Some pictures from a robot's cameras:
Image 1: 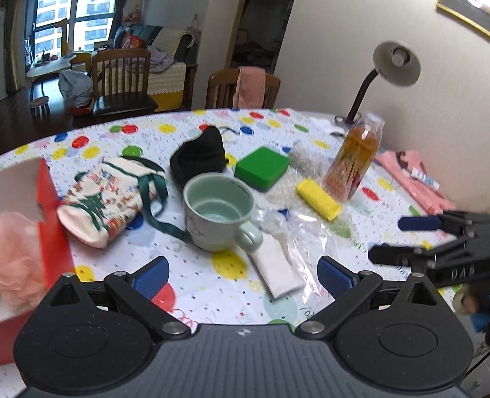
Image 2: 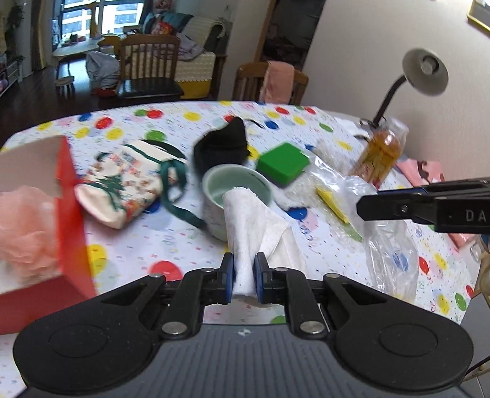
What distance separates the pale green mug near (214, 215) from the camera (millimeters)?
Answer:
roughly 273 millimetres
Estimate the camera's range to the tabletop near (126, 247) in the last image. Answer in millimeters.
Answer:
roughly 274 millimetres
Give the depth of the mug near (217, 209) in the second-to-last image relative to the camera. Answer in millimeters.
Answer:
roughly 338 millimetres
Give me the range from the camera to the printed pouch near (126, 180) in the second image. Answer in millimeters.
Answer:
roughly 343 millimetres
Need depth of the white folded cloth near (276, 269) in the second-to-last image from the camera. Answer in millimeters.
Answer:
roughly 289 millimetres
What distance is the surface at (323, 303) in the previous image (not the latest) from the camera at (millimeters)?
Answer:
roughly 281 millimetres
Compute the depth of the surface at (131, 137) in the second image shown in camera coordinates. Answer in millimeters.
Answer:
roughly 437 millimetres
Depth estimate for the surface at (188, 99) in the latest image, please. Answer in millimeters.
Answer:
roughly 1876 millimetres
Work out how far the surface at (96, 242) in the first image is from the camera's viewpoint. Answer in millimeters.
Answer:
roughly 243 millimetres
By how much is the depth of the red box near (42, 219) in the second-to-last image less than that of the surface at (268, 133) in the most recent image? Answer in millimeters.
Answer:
398 millimetres
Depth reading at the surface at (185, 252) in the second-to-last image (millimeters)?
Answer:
roughly 303 millimetres
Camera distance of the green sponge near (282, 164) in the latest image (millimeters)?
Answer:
roughly 416 millimetres
